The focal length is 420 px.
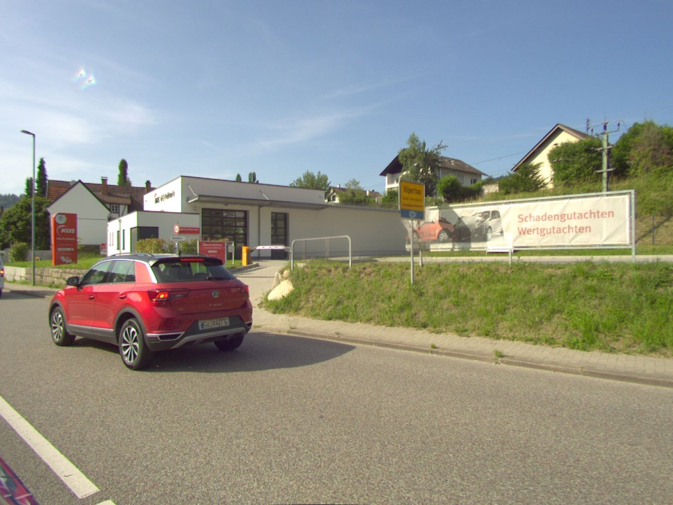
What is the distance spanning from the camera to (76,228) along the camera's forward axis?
81.1 ft

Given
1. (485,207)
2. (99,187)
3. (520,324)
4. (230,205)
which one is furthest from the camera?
(99,187)

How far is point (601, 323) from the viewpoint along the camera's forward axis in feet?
21.5

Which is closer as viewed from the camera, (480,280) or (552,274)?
(552,274)

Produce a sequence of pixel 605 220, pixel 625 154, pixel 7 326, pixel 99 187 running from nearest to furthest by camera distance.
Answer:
1. pixel 605 220
2. pixel 7 326
3. pixel 625 154
4. pixel 99 187

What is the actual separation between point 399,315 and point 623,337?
12.0 ft

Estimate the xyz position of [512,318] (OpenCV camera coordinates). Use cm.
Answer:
(304, 111, 739)

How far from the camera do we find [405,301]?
8784 mm

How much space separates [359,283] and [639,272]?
5375 millimetres

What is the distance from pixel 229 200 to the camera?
101 ft

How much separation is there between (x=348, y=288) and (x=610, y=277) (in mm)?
5132

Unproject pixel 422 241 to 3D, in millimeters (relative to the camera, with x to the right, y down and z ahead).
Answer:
(1976, -249, 9774)

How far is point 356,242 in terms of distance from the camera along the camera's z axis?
1082cm

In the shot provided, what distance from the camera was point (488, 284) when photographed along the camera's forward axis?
8276 millimetres

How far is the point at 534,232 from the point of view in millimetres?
8368

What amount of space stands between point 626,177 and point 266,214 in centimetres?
3902

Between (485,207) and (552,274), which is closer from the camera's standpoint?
(552,274)

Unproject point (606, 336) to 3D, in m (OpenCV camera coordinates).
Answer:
(4.00, 1.22, 6.38)

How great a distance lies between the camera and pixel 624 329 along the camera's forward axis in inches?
251

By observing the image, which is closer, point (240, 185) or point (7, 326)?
point (7, 326)

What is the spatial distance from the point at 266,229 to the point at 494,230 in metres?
27.9

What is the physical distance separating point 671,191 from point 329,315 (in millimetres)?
38670

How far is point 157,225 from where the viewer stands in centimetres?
2752
